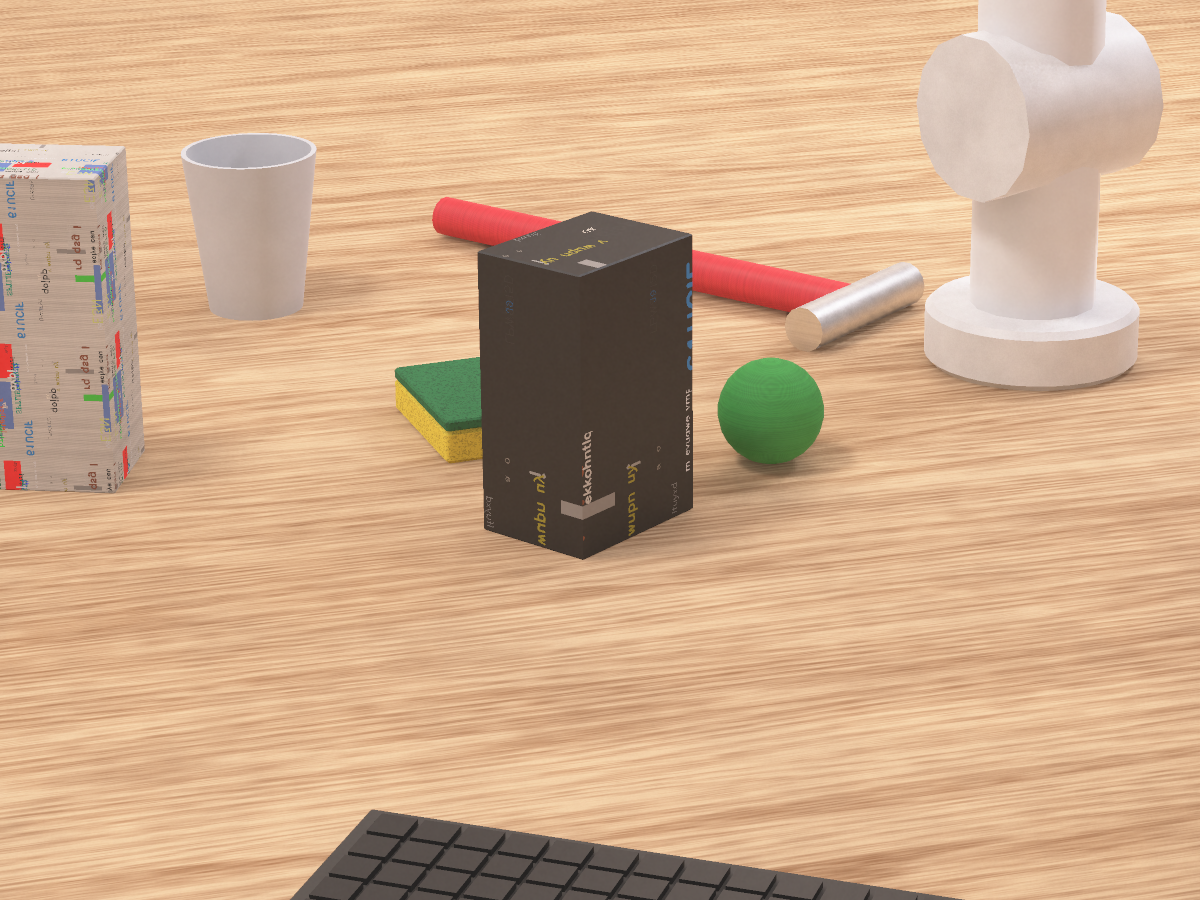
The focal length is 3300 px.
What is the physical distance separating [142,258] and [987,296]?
56.9 centimetres

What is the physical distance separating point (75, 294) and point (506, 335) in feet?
0.77

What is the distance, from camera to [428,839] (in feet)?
4.36

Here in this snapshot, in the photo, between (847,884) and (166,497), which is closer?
(847,884)

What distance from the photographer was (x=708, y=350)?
194.2cm

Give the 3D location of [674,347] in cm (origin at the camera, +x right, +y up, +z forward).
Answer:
(3.8, 5.2, 166.3)

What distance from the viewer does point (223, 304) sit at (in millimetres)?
2005

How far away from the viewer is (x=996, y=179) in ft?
6.03

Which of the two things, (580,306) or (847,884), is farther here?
(580,306)

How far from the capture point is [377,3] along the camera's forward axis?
9.179ft

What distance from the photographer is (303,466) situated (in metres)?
1.77

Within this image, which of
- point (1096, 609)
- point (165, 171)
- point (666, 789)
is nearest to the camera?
point (666, 789)

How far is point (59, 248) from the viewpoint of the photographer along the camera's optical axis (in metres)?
1.69

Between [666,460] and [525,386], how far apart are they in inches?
3.58

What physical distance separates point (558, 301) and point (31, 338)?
0.966 ft

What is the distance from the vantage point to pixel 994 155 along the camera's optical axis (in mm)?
1834

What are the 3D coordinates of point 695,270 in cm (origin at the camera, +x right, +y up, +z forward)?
(5.9, 11.0, 202.9)
